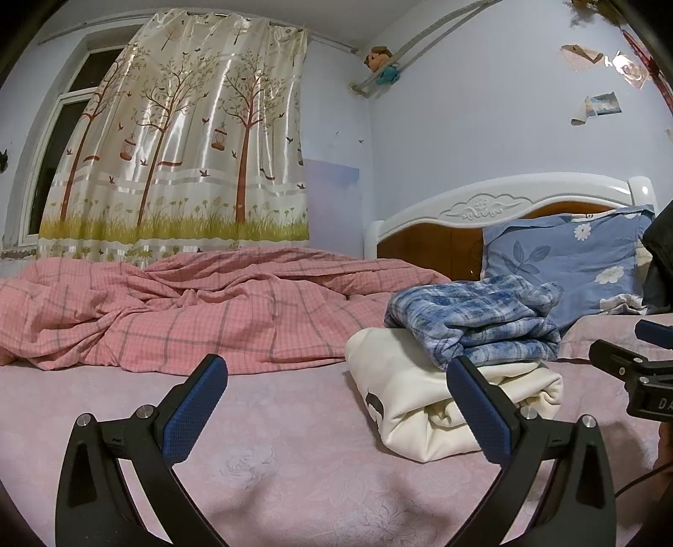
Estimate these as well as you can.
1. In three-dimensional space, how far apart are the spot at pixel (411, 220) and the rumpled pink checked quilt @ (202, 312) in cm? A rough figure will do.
roughly 105 cm
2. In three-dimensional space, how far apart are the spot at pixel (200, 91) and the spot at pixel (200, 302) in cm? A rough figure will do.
roughly 108 cm
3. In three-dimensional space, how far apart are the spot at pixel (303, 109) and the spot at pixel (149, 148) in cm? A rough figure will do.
roughly 91 cm
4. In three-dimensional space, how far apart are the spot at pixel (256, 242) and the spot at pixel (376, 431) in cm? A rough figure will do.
roughly 100 cm
